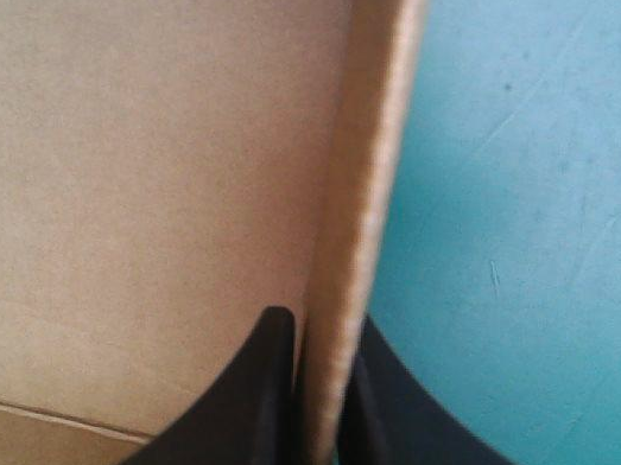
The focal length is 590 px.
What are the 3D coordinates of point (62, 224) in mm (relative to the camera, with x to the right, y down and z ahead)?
(-79, -3, 189)

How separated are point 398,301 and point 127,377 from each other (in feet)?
0.31

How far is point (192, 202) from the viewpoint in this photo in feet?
0.60

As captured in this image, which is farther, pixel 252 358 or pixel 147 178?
pixel 147 178

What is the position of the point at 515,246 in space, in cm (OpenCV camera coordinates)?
(6.1, 0.4, 17.5)

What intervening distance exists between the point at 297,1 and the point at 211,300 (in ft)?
0.32

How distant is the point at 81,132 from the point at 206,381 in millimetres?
90

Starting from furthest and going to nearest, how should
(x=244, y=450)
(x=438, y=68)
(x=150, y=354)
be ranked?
(x=150, y=354)
(x=438, y=68)
(x=244, y=450)

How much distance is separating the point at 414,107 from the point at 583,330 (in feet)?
0.28

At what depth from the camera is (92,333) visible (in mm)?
199

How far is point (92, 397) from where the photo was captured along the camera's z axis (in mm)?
205

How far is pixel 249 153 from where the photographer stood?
6.95 inches

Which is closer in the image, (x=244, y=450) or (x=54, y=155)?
(x=244, y=450)

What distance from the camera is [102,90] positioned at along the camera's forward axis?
0.17 metres

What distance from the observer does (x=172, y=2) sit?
16.4cm

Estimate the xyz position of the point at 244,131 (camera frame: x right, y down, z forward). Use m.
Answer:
(-0.020, -0.030, 0.174)

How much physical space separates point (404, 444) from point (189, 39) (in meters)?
0.13

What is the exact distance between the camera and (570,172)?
167 mm

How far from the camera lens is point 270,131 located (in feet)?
0.57

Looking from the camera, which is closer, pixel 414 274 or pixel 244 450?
pixel 244 450

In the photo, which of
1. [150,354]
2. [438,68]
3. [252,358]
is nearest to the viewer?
[252,358]

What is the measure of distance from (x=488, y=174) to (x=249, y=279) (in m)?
0.08

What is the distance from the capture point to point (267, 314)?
11.4 cm
